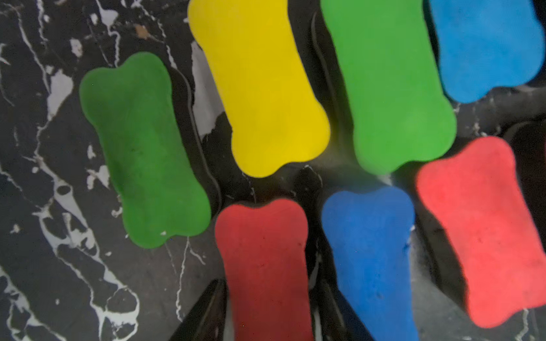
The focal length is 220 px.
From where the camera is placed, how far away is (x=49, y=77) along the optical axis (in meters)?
0.10

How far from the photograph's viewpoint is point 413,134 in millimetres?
82

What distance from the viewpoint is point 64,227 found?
11.2 cm

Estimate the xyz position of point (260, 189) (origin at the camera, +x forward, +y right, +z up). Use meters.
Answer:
(0.107, -0.006, -0.009)

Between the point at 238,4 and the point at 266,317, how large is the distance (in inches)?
4.50

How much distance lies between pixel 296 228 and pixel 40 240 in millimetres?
132

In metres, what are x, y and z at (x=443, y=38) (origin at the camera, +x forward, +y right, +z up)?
(0.080, 0.063, 0.046)

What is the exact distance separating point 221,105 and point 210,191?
38 mm

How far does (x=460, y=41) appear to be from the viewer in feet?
0.26

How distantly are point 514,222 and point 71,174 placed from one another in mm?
195

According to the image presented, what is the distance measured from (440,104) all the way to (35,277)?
204 mm

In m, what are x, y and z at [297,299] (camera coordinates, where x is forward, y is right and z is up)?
(0.088, 0.010, -0.048)

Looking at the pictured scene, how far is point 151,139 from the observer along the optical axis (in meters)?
0.09

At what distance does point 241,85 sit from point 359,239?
0.07 m

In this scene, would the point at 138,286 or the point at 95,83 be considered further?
the point at 138,286

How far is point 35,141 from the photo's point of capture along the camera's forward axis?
0.11 m

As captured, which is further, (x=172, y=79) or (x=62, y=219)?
(x=62, y=219)

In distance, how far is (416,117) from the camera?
8.2 centimetres

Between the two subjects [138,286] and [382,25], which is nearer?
[382,25]

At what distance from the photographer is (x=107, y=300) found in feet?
0.38

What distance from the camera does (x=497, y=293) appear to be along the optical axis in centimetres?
8.7
